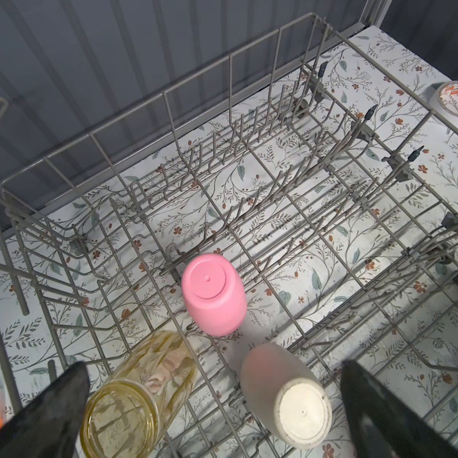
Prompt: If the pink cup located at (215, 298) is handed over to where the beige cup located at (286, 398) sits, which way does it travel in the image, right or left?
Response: right

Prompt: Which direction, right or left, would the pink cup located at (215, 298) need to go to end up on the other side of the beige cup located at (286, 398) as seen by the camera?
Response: right

